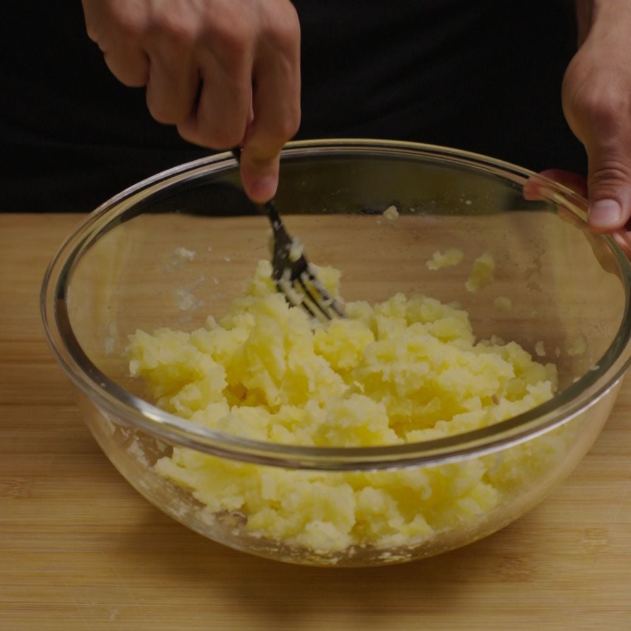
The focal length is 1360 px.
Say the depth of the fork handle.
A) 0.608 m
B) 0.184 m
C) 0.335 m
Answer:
A)
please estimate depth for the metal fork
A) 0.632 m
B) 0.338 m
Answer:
A)
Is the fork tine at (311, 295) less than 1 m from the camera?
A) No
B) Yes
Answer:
B)
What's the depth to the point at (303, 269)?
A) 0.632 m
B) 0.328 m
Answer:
A)
